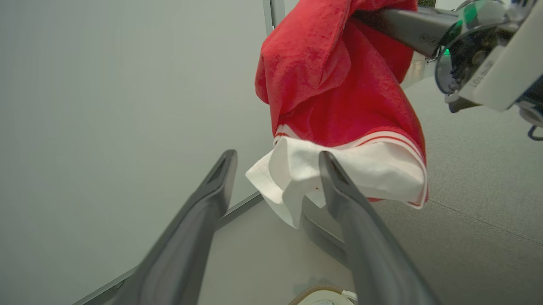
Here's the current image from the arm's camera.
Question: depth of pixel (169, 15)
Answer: 47.7 centimeters

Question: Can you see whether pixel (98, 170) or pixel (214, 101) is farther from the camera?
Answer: pixel (214, 101)

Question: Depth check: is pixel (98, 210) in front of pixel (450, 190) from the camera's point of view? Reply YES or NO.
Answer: NO

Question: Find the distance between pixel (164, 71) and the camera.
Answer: 50.9 centimeters

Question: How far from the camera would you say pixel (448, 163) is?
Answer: 40.8 centimeters

